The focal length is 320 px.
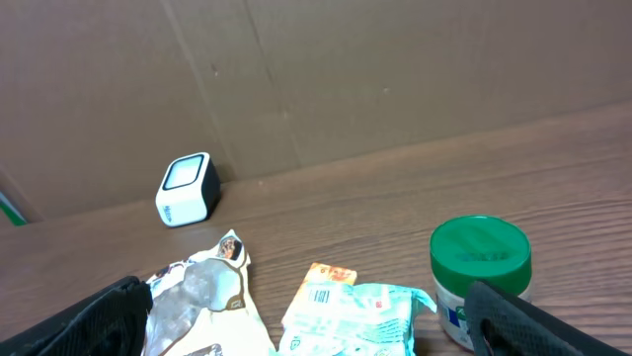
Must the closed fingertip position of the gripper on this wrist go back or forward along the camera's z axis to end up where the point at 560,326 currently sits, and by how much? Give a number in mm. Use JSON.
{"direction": "back", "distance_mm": 30}

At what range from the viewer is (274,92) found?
59.9 cm

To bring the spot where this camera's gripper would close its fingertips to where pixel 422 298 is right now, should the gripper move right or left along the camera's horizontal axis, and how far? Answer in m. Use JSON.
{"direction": "right", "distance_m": 0.084}

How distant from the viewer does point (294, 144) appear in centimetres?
64.5

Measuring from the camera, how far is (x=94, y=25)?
0.59 m

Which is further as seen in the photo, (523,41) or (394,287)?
(523,41)

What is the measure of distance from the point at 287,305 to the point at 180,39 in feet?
1.64

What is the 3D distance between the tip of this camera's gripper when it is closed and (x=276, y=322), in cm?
26.1

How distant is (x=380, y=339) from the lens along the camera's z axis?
0.721 ft

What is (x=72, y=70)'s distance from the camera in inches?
25.19

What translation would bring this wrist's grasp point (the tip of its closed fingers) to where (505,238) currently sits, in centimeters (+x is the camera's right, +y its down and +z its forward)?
(13.7, 1.0, 13.2)

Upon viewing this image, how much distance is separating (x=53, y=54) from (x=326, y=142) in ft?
1.86

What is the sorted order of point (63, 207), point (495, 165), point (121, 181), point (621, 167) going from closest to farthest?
point (621, 167) < point (495, 165) < point (121, 181) < point (63, 207)

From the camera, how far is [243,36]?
0.56m

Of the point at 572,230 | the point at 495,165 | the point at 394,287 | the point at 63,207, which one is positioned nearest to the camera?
the point at 394,287

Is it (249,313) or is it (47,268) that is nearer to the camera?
(249,313)

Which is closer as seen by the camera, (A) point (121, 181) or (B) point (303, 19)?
(B) point (303, 19)

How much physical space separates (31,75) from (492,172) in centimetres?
89.0

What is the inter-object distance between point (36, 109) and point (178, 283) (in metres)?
0.62

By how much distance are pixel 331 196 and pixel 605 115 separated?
0.45 m

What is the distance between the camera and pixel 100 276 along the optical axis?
1.657 feet

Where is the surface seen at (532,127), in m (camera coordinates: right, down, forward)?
(0.370, -0.083, 0.534)

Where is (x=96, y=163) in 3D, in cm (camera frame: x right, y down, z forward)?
(-50.9, -3.0, 74.6)

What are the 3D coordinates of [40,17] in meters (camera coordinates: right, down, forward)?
(-0.511, -0.299, 0.597)

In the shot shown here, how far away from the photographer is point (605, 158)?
0.41 metres

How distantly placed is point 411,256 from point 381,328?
0.14 m

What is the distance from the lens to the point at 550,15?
1.576ft
